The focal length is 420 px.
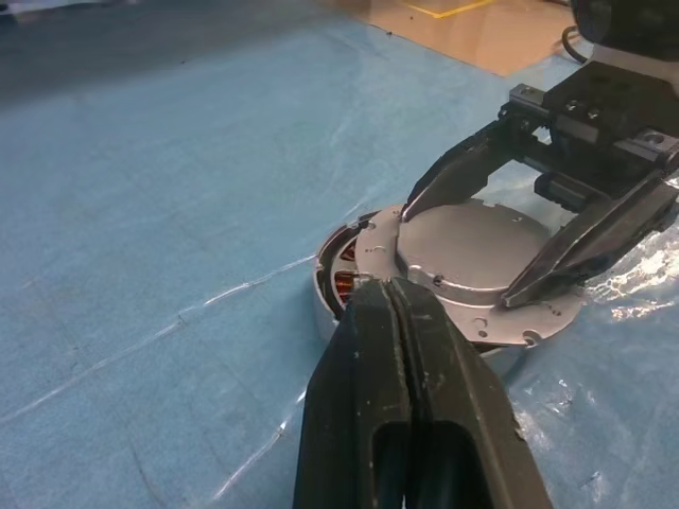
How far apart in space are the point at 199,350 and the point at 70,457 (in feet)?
0.179

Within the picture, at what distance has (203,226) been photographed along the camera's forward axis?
222 millimetres

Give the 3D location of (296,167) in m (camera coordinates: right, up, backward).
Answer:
(-0.028, 0.057, -0.265)

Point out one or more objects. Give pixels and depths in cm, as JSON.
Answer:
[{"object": "lid", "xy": [467, 256], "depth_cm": 16.1}, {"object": "motor housing", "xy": [336, 293], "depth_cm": 17.3}]

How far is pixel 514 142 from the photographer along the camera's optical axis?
0.196m

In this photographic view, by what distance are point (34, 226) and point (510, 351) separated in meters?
0.232

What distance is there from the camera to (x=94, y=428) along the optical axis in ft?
0.484

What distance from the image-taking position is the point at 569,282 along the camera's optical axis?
14.8 cm

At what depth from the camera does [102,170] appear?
250mm

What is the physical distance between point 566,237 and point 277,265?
0.125 meters

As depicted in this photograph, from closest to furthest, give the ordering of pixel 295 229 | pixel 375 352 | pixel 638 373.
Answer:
pixel 375 352, pixel 638 373, pixel 295 229

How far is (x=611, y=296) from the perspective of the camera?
206mm

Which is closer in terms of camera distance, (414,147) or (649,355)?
(649,355)

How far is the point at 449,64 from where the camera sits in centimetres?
40.2

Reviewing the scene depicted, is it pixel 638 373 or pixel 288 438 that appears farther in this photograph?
pixel 638 373

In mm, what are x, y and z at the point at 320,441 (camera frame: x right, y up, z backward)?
(-3, -27, -61)

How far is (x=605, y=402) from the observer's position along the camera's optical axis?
165 millimetres

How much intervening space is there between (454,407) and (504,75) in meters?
0.399
